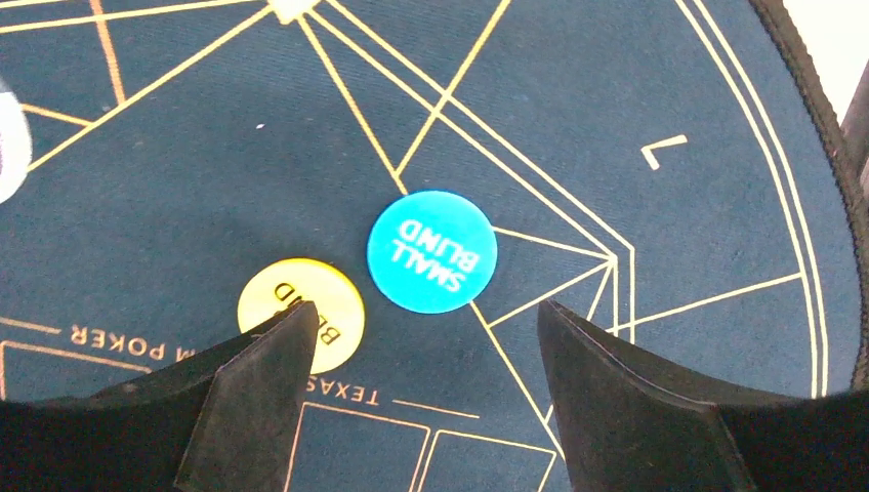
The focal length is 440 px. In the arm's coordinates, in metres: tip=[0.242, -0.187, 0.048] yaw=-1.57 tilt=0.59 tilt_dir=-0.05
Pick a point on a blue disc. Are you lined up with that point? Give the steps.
Blue disc: pixel (432, 243)
Spot straight below the gripper: (429, 279)
Error right in the picture ≈ 0.001 m
Error up in the picture ≈ 0.015 m
Picture right, in the arm's axes = (cos(yaw), sin(yaw)) = (cos(-1.57), sin(-1.57)) = (0.001, -1.000)
Picture up, in the arm's axes = (-sin(yaw), cos(yaw)) = (1.000, 0.001)
Move = error right × picture right + error up × picture up = 0.001 × (0.001, -1.000) + 0.015 × (1.000, 0.001) = (0.015, -0.001) m
Target = tip + move = (0.242, -0.187) + (0.015, -0.001) = (0.257, -0.188) m
Length of the move = √(0.015² + (-0.001)²) = 0.015 m
Lined up (within 0.02 m)? 0.015 < 0.02, so yes
